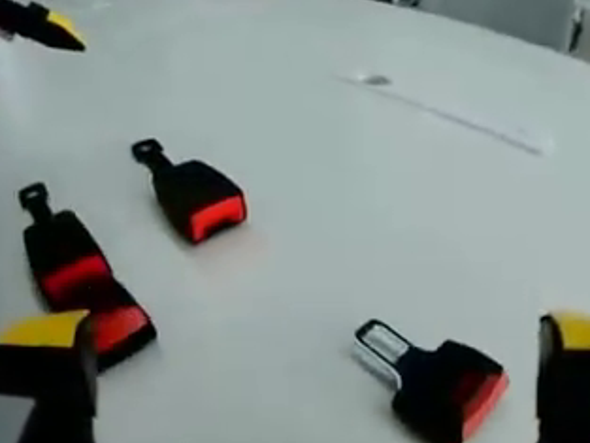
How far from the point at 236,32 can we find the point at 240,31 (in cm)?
1.5

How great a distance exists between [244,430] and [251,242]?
0.459ft

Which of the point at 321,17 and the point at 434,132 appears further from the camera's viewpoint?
the point at 321,17

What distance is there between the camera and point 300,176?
352mm

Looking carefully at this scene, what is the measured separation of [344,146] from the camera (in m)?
0.392

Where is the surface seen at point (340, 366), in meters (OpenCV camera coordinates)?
(0.025, 0.084, 0.216)

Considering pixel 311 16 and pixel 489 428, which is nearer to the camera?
pixel 489 428

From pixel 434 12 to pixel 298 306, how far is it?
3.385ft

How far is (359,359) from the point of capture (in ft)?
0.723

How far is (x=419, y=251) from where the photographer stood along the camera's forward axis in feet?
0.935

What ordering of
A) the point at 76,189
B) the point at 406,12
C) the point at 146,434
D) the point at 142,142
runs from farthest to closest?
the point at 406,12 → the point at 142,142 → the point at 76,189 → the point at 146,434

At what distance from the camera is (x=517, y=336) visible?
0.225m

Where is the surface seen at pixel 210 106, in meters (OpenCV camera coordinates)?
(-0.101, -0.134, 0.449)

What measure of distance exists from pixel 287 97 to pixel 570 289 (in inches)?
14.97

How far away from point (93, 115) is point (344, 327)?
0.379 metres

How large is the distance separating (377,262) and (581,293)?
16.6cm

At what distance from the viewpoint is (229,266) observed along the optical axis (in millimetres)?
270

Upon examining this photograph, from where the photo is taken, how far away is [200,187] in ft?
0.931

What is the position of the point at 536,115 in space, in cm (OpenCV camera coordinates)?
(34.6, -13.6, 47.8)

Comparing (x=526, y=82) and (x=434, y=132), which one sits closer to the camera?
(x=434, y=132)

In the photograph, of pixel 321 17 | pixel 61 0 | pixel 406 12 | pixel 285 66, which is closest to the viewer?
pixel 285 66

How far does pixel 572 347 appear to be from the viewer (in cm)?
7.9

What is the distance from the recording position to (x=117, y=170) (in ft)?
1.132
